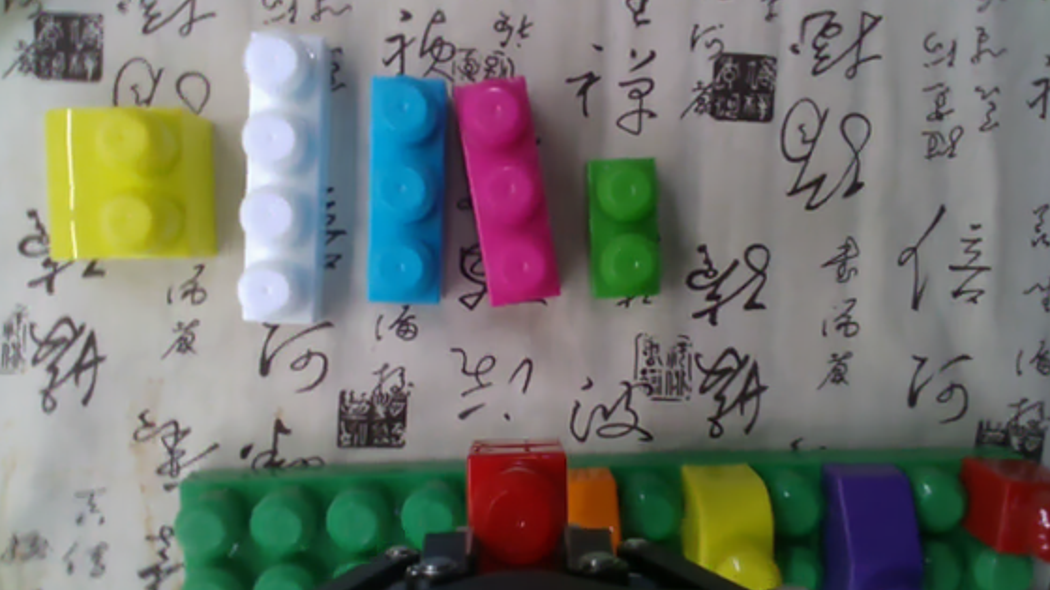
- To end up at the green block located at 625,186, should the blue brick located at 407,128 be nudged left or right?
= right
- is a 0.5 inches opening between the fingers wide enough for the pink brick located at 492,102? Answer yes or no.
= No
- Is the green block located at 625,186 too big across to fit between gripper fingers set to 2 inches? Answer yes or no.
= No
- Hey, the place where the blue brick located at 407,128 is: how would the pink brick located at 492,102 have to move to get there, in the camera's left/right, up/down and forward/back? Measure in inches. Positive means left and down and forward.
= (1.3, 0.4, -0.1)
